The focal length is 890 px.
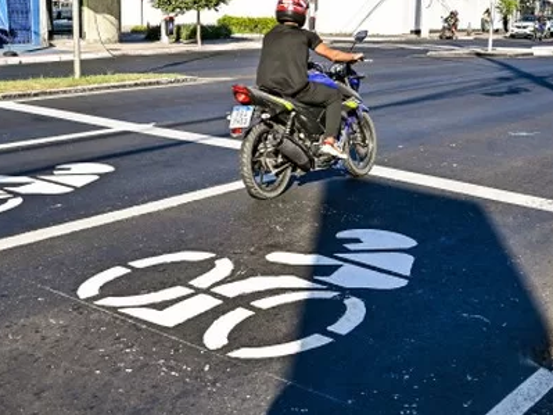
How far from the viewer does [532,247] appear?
7.24 meters

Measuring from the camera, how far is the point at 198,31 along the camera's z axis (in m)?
37.7

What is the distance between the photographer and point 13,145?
1098 cm

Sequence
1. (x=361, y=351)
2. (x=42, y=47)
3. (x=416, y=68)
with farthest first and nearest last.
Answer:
(x=42, y=47)
(x=416, y=68)
(x=361, y=351)

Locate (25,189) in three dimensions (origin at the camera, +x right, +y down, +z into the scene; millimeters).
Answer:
(-2450, -178, 8559)

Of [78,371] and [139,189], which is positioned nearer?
[78,371]

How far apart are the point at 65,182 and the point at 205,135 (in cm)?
355

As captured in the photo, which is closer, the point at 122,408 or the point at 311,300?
the point at 122,408

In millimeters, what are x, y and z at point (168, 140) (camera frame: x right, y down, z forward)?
(-1423, -868, 11672)

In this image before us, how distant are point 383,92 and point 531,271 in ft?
43.4

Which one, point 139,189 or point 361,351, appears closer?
point 361,351

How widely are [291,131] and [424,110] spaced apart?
8.05m

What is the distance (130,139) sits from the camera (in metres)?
11.7

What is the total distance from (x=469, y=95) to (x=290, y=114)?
11.6 metres

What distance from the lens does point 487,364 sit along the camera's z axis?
4.86 metres

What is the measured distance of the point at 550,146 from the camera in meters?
12.4

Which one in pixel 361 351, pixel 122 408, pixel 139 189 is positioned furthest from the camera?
pixel 139 189

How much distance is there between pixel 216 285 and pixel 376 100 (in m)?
12.3

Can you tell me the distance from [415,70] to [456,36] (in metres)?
30.8

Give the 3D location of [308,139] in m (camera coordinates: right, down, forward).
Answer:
(0.30, -0.65, 8.67)

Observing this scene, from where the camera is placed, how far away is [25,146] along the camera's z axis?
10930 millimetres

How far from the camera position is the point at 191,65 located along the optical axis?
87.1 ft

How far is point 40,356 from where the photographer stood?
15.2ft
